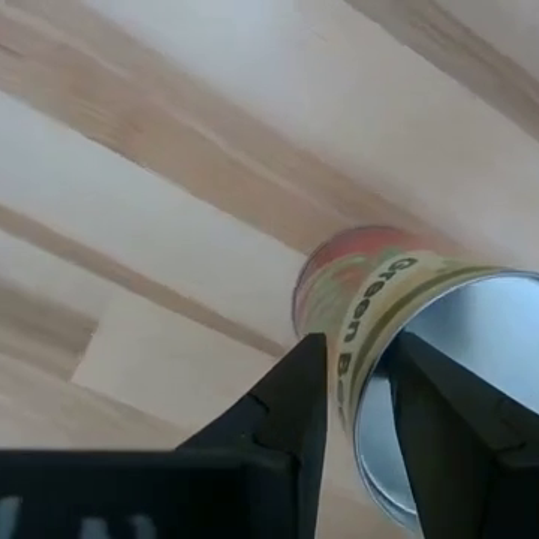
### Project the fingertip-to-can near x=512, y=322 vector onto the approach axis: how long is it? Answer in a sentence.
The approach depth from the fingertips to the can near x=512, y=322 is about 0.010 m.

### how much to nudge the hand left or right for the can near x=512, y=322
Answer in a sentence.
The side offset from the fingertips to the can near x=512, y=322 works out to 0.037 m to the right.

